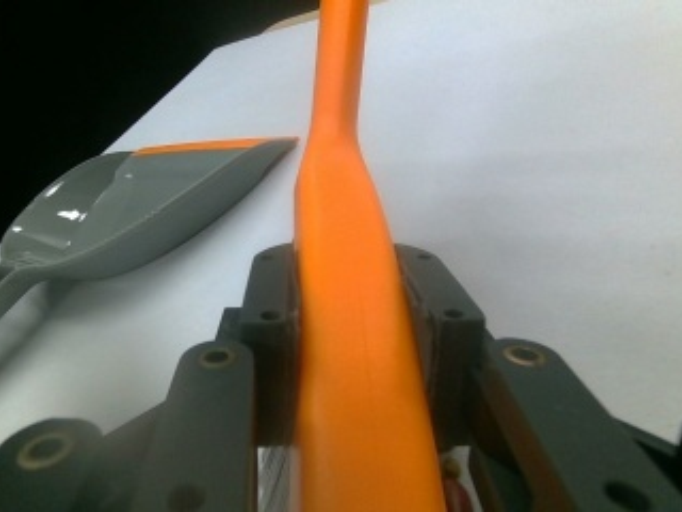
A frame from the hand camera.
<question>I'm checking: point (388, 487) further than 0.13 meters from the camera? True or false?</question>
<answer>False</answer>
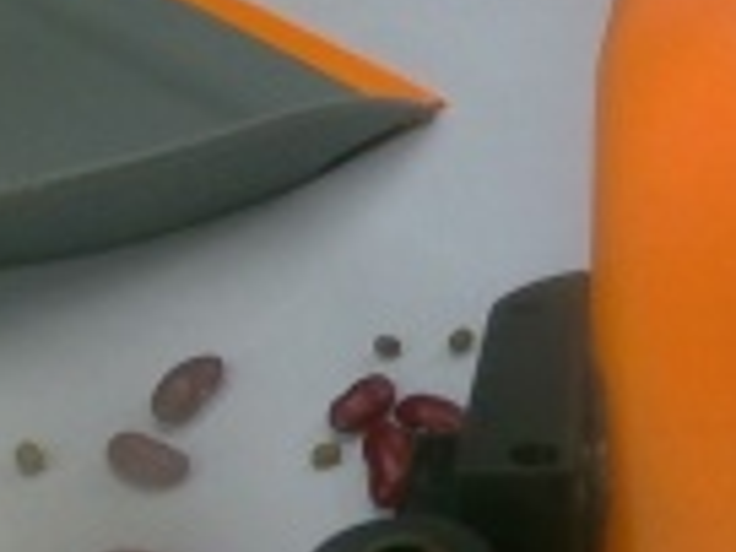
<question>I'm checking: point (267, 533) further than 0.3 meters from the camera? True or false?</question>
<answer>False</answer>
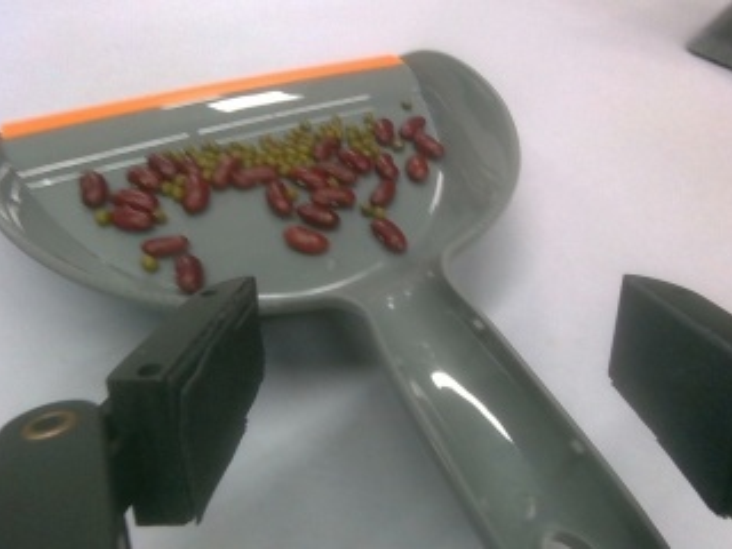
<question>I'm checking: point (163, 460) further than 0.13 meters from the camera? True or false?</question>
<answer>False</answer>
